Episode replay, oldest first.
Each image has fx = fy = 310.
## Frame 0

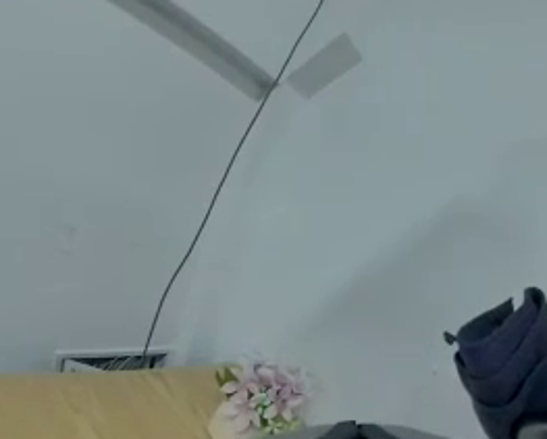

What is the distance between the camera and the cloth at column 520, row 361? About 10.9cm
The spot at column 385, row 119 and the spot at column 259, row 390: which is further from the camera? The spot at column 385, row 119
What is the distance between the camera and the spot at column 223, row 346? About 89.7cm
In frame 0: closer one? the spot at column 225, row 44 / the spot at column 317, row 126 The spot at column 225, row 44
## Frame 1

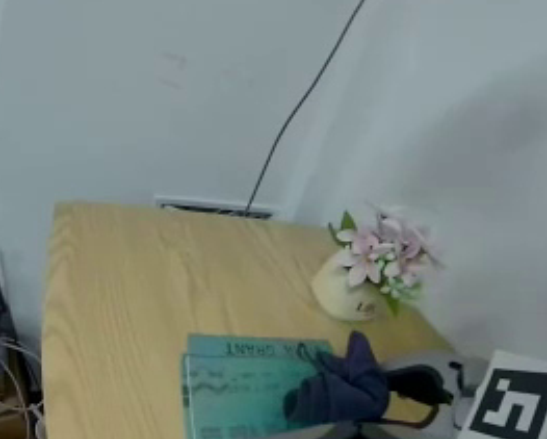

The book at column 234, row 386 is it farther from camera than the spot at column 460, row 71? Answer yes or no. No
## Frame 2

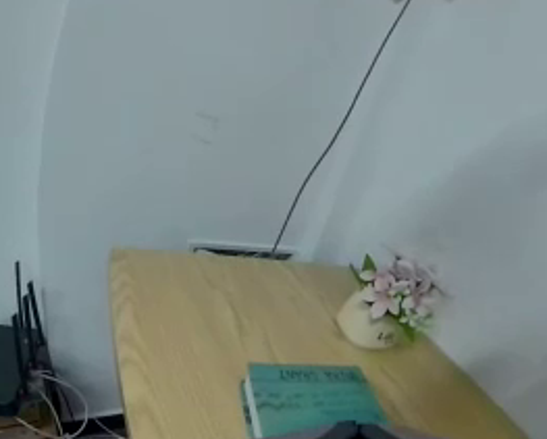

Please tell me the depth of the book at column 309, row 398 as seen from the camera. About 33.6cm
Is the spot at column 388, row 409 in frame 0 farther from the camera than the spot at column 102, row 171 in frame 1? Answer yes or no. No
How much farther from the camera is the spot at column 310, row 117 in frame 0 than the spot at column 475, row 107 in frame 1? 35.7cm
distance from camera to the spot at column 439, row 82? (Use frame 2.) About 69.5cm
